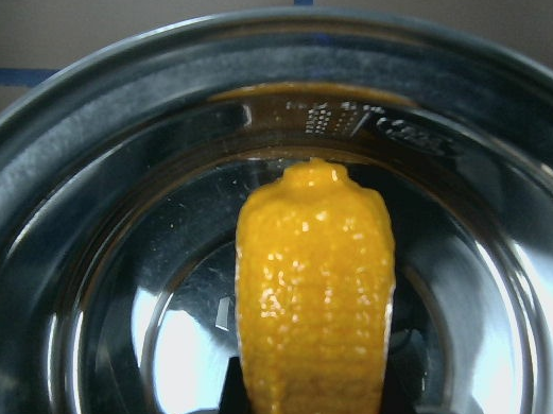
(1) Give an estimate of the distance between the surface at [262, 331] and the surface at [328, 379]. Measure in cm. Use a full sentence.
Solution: Going straight from the surface at [262, 331] to the surface at [328, 379] covers 2.1 cm.
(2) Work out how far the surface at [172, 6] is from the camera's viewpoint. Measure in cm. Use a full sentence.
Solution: The depth of the surface at [172, 6] is 25.8 cm.
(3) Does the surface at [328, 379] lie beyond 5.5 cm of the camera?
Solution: yes
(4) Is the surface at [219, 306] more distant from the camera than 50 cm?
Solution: no
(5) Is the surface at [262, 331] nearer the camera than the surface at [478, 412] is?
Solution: yes
